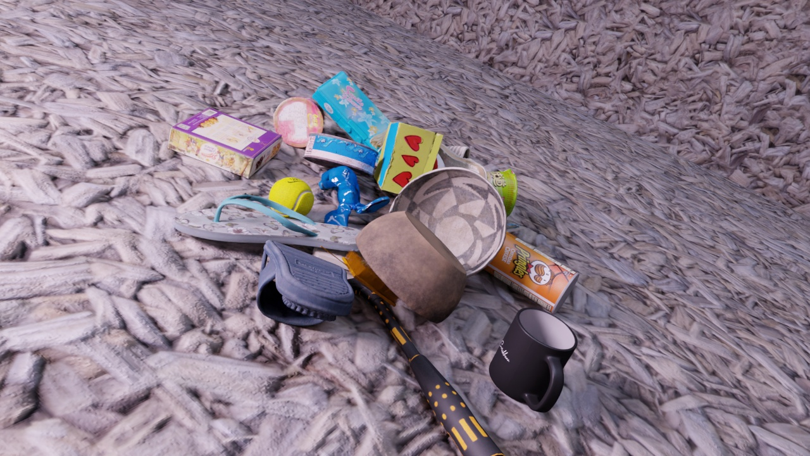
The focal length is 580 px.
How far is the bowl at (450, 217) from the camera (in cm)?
89.7
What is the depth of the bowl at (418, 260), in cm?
76.7
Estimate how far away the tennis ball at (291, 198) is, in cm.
87.6
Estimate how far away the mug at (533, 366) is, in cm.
69.4
